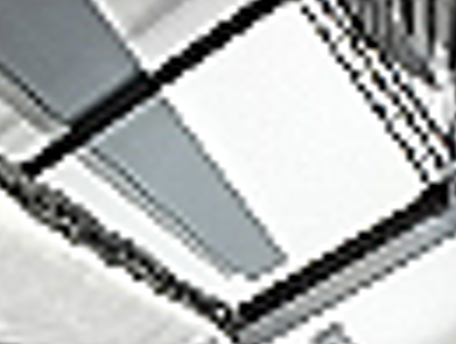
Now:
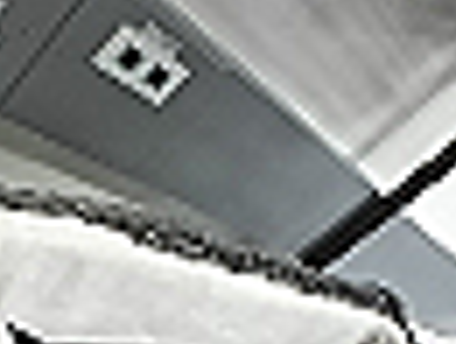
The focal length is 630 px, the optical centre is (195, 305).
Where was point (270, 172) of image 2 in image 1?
[35, 9]
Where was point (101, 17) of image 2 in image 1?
out of view
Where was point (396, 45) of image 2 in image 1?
out of view
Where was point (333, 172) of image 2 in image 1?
[98, 31]
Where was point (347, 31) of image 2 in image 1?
out of view
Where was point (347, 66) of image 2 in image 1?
out of view
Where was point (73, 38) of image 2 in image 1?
out of view
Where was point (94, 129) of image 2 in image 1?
out of view
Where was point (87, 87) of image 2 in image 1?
out of view
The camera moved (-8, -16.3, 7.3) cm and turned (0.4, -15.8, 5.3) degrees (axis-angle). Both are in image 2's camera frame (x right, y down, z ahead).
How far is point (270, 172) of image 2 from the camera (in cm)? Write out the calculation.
Match in image 1: (35, 9)
Lens distortion: small
With the camera's turn undone = (35, 9) rotated by (-0.4, 15.8, -5.3) degrees = (187, 32)
Disparity in y = 32 - 172 = -140 px
Pixels from centre = 32 - 305 = -273 px
Depth = (focal length * move down - pixels from centre * move ahead) / disparity = (630 * (-16.3) - (-273) * 7.3) / (-140) = (-10269 - (-1992.9)) / (-140) = -8276.1 / (-140) = 59.1 cm
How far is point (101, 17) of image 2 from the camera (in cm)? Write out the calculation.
Match in image 1: out of view, so can't triangulate
Depth by eye: about 39.4 cm
